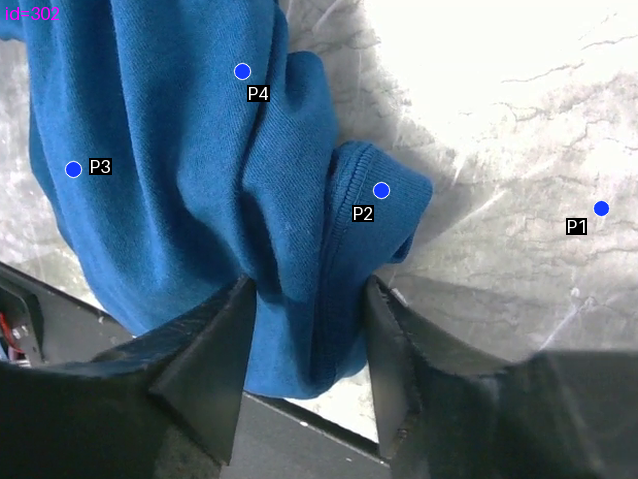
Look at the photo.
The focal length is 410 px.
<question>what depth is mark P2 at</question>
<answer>About 12 centimetres</answer>
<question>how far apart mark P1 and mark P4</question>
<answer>About 11 centimetres</answer>
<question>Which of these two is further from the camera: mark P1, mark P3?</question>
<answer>Mark P3</answer>
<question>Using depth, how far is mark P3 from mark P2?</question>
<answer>About 10 centimetres</answer>
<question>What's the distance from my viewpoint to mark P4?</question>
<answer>About 11 centimetres</answer>
